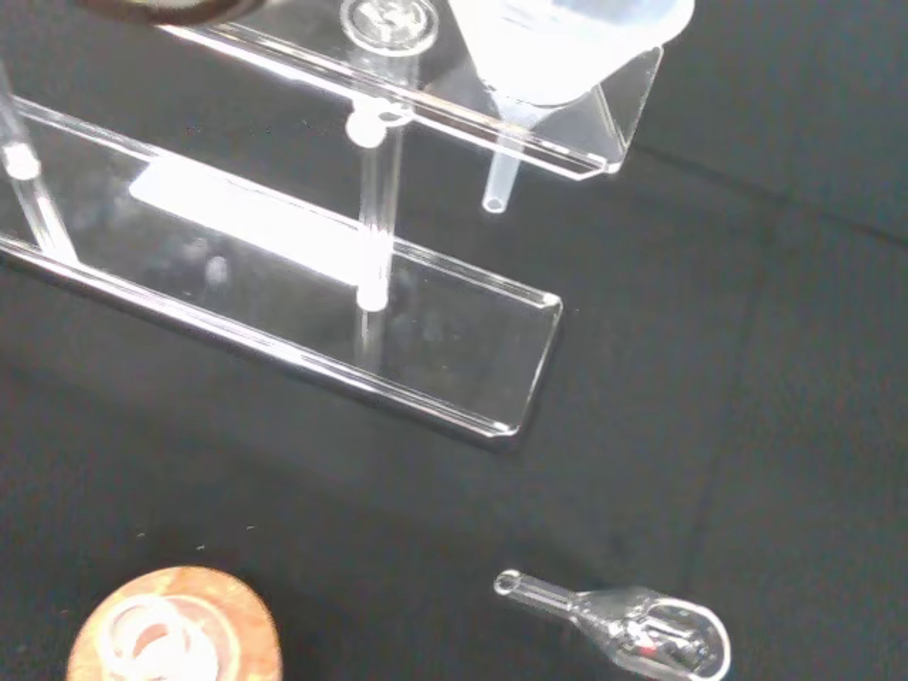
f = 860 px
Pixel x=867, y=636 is 0 mm above the table.
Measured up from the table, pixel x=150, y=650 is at 53 mm.
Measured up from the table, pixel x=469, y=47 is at 190 mm.
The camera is 398 mm above the table.
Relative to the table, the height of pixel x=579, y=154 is 187 mm.
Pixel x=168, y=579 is 29 mm above the table.
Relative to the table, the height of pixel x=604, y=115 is 188 mm.
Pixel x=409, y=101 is 185 mm above the table.
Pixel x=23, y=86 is 0 mm above the table.
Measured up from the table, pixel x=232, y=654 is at 31 mm.
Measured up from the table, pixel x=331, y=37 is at 189 mm.
